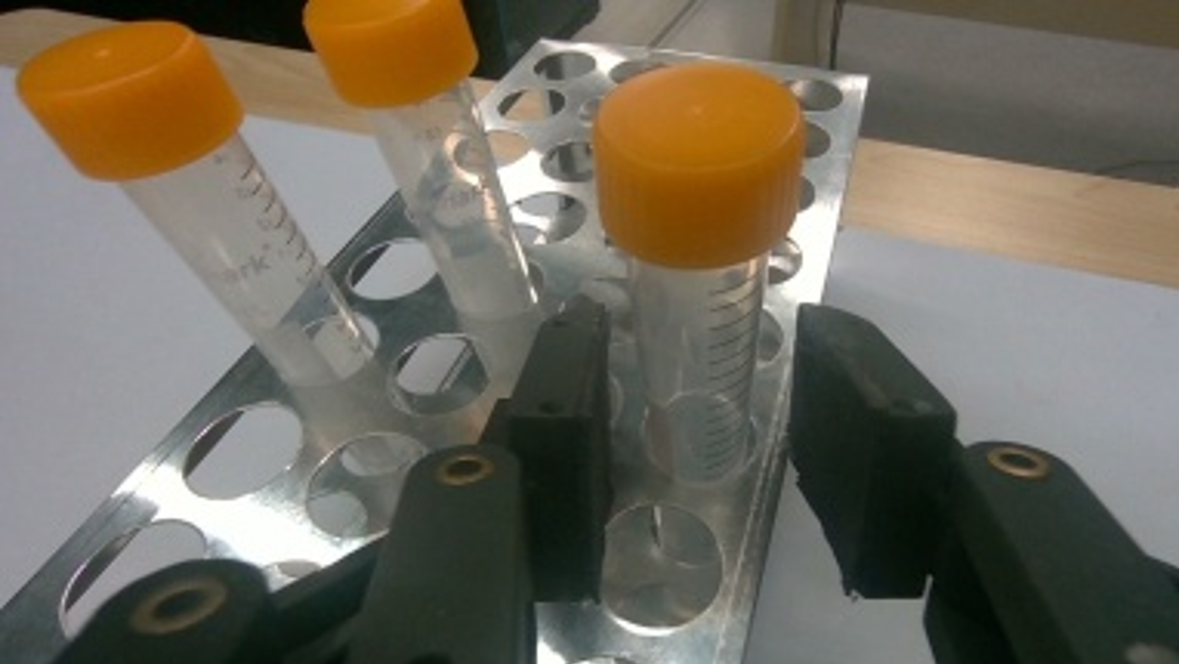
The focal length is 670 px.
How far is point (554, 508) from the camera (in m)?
0.071
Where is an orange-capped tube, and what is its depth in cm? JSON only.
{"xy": [702, 121], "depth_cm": 5.9}
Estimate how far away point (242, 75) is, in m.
0.402
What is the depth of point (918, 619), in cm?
16.2
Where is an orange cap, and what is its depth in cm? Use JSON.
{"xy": [124, 91], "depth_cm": 7.7}
